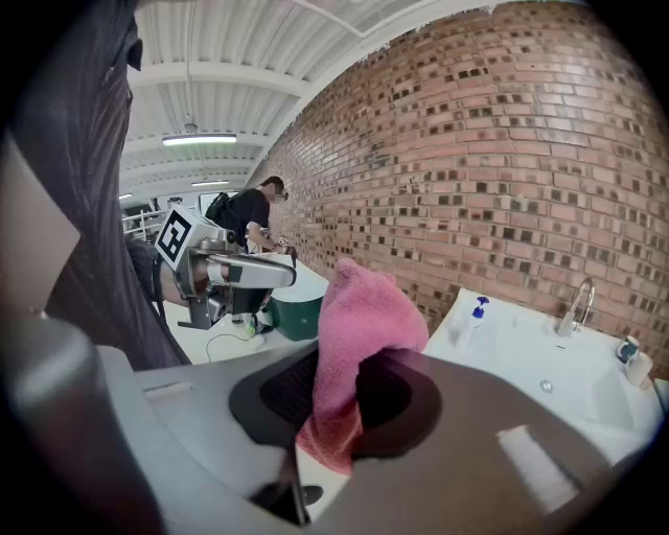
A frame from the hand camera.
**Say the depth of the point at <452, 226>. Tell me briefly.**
Relative to the camera, the point at <452, 226> sits at a depth of 2.1 ft.

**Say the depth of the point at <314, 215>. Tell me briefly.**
Relative to the camera, the point at <314, 215> sits at a depth of 5.3 ft.

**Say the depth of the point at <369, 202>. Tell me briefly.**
Relative to the camera, the point at <369, 202> sits at a depth of 3.3 ft.

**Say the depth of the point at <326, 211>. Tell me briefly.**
Relative to the camera, the point at <326, 211> sits at a depth of 4.6 ft.

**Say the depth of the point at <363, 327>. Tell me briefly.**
Relative to the camera, the point at <363, 327> sits at a depth of 0.3 ft.

